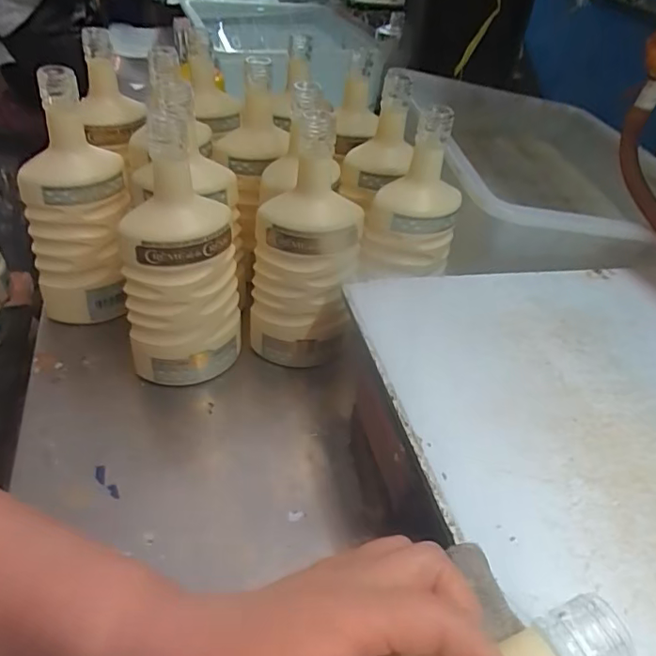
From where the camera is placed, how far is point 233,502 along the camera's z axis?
450 millimetres

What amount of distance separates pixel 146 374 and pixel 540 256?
1.444 ft

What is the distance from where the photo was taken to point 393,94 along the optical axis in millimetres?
548

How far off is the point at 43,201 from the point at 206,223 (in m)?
0.158

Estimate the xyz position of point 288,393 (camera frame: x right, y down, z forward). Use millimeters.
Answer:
(-43, 70, 561)

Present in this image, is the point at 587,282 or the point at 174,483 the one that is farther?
the point at 587,282

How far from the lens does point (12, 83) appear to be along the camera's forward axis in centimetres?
133.3

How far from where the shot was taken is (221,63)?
849 mm

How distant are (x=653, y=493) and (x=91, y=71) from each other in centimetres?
61.6

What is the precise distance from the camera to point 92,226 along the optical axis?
1.668 ft

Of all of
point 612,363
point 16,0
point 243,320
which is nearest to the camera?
point 612,363

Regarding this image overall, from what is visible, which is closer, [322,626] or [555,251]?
[322,626]

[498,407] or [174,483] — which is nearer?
[498,407]

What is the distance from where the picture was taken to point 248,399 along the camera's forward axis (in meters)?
0.544

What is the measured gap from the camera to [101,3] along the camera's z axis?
1123mm

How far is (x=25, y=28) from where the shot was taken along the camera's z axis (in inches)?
44.91

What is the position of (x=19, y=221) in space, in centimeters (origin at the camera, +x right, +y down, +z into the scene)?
(-72.2, -24.9, 122.2)

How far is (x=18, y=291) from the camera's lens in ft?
3.163

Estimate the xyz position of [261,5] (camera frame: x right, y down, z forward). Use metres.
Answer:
(-0.134, -0.655, 1.060)

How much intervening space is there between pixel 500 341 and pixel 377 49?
66.3 centimetres

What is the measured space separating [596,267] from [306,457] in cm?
38.8

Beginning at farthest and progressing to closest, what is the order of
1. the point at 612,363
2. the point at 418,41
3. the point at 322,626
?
the point at 418,41 → the point at 612,363 → the point at 322,626

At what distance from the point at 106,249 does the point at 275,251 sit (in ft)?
0.605
